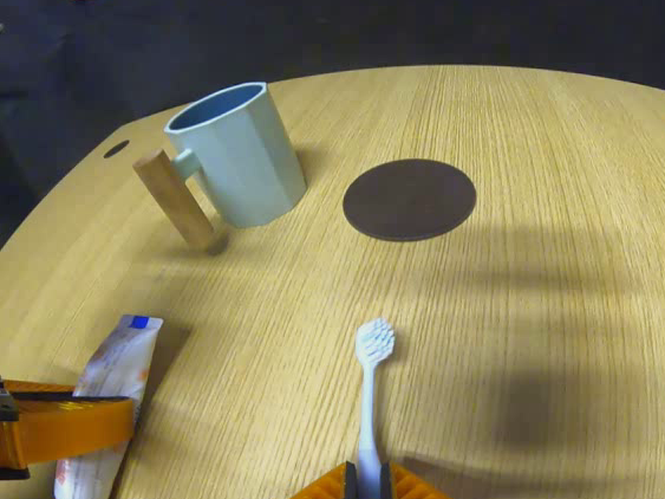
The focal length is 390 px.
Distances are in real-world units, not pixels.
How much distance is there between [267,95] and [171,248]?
155mm

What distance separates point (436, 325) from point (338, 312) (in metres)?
0.053

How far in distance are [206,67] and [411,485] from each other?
0.680 metres

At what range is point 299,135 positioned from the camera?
372 mm

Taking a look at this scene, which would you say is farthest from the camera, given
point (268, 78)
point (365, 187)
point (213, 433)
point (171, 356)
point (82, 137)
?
point (82, 137)

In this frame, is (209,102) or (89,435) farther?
(209,102)

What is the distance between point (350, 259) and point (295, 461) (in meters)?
0.132

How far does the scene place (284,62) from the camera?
52.1 centimetres

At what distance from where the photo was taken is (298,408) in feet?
0.544

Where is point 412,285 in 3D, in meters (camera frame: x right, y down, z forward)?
(0.043, 0.022, 0.202)

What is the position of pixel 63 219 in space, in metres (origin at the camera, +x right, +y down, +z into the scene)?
(-0.387, -0.069, 0.444)

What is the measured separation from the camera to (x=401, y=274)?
0.209 metres

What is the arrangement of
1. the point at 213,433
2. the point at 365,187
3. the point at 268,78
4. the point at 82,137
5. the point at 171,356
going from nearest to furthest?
the point at 213,433, the point at 171,356, the point at 365,187, the point at 268,78, the point at 82,137

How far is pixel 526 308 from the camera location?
0.565 ft

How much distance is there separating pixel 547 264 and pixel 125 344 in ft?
0.789

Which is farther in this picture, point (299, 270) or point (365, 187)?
point (365, 187)

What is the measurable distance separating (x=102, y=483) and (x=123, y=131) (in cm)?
72.8

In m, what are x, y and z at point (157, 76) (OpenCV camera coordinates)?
(-0.320, -0.372, 0.571)

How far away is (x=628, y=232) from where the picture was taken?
188 mm

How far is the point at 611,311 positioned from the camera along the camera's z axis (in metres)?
0.155

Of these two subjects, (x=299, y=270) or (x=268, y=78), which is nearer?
(x=299, y=270)

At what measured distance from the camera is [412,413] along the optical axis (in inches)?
5.89

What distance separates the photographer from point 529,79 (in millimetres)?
380
